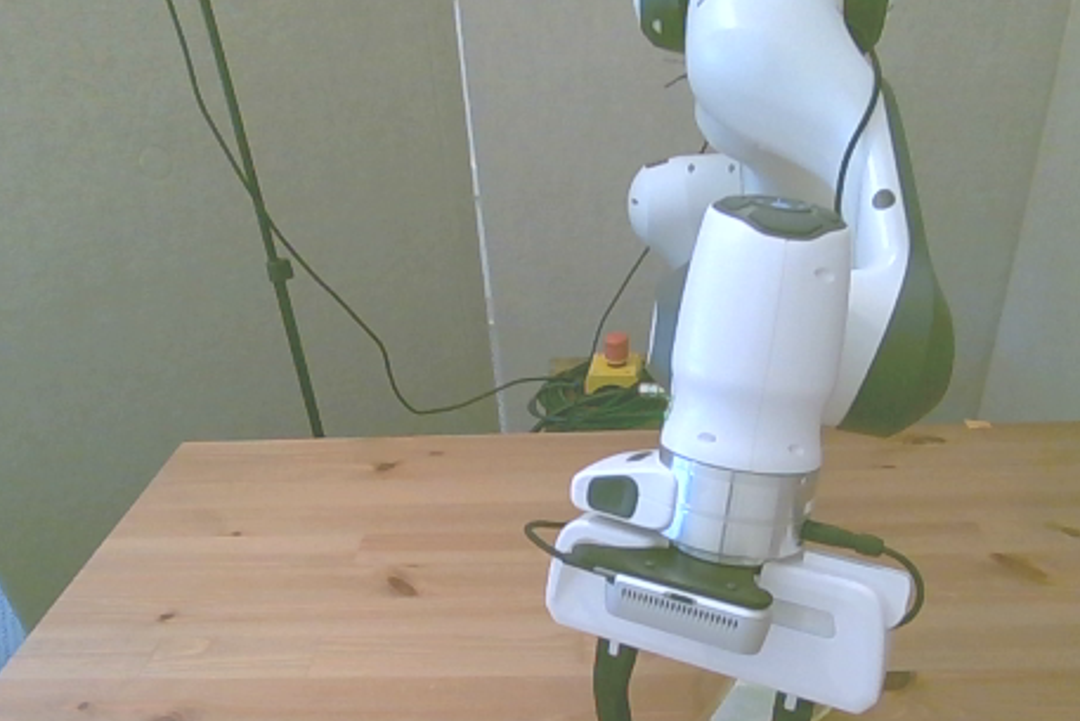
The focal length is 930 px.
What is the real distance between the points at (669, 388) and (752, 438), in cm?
8.1
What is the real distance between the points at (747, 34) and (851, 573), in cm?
35.9
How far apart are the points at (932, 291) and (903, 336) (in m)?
0.038
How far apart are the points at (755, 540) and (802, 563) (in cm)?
3.3
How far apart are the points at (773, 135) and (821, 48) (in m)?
0.061
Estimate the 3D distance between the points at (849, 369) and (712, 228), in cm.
12.5
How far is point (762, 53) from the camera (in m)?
0.598
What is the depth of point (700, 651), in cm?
52.5
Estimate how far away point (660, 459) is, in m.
0.501
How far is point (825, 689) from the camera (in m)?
0.498
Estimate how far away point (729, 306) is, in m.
0.449
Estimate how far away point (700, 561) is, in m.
0.498
